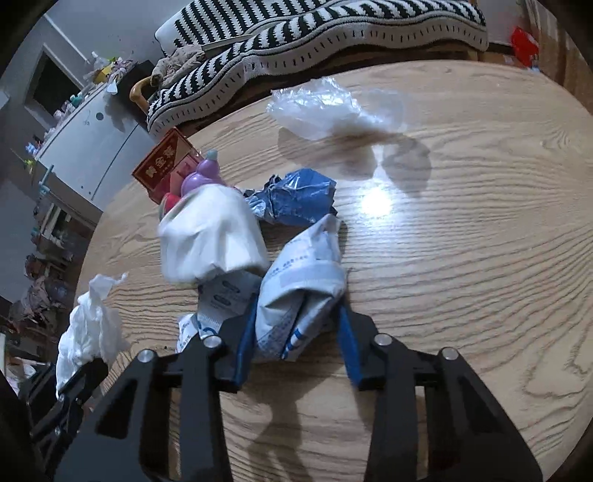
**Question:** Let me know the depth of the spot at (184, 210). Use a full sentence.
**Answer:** In this image, the depth of the spot at (184, 210) is roughly 12.1 centimeters.

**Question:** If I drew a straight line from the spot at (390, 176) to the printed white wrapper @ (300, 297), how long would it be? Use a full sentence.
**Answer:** Between the spot at (390, 176) and the printed white wrapper @ (300, 297), the distance is 11.9 centimeters.

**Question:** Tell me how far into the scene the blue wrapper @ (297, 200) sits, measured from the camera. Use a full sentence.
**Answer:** In camera coordinates, the blue wrapper @ (297, 200) has a depth of 13.6 centimeters.

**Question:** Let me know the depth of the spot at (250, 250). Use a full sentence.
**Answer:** The spot at (250, 250) sits 11.2 centimeters from the camera.

